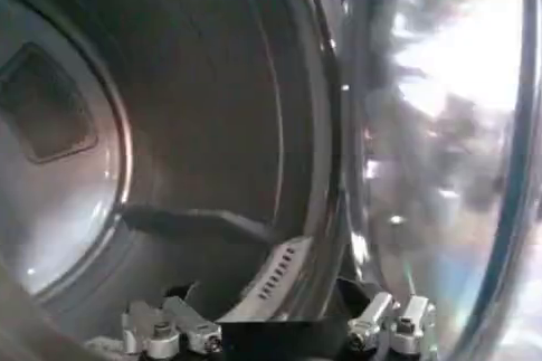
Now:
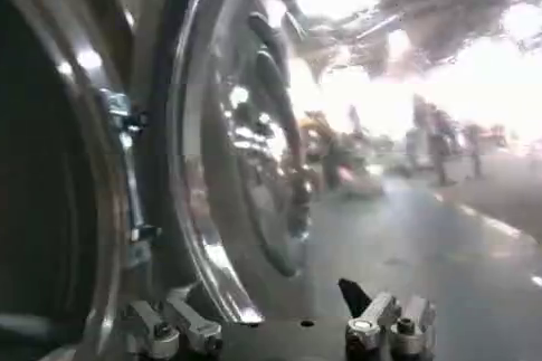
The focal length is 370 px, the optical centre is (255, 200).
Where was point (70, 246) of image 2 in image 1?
[275, 175]
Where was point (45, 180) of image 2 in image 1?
[259, 122]
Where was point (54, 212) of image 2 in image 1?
[264, 148]
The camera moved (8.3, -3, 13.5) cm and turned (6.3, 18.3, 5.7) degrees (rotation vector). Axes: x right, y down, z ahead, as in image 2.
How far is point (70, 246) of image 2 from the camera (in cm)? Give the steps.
Match in image 1: (275, 175)
Lens distortion: small
Corrected for the turn = (275, 175) rotated by (-6.3, -18.3, -5.7) degrees = (154, 220)
Disparity in x = 154 − 70 = 84 px
Pixels from centre = 154 − 255 = -101 px
Depth = (focal length × move right − pixels from centre × move ahead) ÷ disparity = (370 × 8.3 − (-101) × 13.5) ÷ 84 = (3071 − (-1363.5)) ÷ 84 = 4434.5 ÷ 84 = 52.8 cm
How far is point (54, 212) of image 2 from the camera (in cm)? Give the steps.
Match in image 1: (264, 148)
Lens distortion: small
Corrected for the turn = (264, 148) rotated by (-6.3, -18.3, -5.7) degrees = (140, 193)
Disparity in x = 140 − 54 = 86 px
Pixels from centre = 140 − 255 = -115 px
Depth = (focal length × move right − pixels from centre × move ahead) ÷ disparity = (370 × 8.3 − (-115) × 13.5) ÷ 86 = (3071 − (-1552.5)) ÷ 86 = 4623.5 ÷ 86 = 53.8 cm
